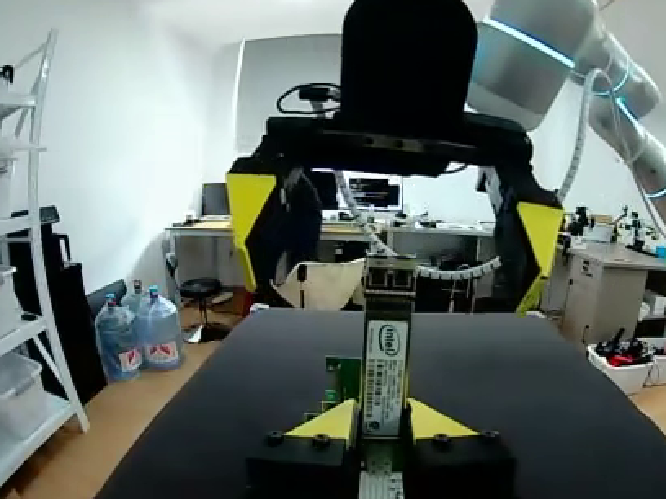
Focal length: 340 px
Question: closest to cam between pixel column 572, row 284 and pixel column 270, row 235? Reply in plain English.
Answer: Pixel column 270, row 235, it seems.

Question: closest to cam between the optical module at column 387, row 356 and pixel column 216, row 8? Reply in plain English.
Answer: The optical module at column 387, row 356, it seems.

Question: closest to cam between pixel column 222, row 496 and pixel column 449, row 232? Reply in plain English.
Answer: Pixel column 222, row 496, it seems.

Question: closest to cam between pixel column 397, row 419 and pixel column 614, row 359? Reply in plain English.
Answer: Pixel column 397, row 419, it seems.

Question: What's the straight distance from the optical module at column 387, row 356 over to pixel column 270, row 235? Reply in plain English.
Answer: Around 5.9 centimetres.

Question: How far is pixel column 572, row 284 away from pixel column 222, row 496? Reply in plain English.
Answer: Best guess: 224.4 centimetres.

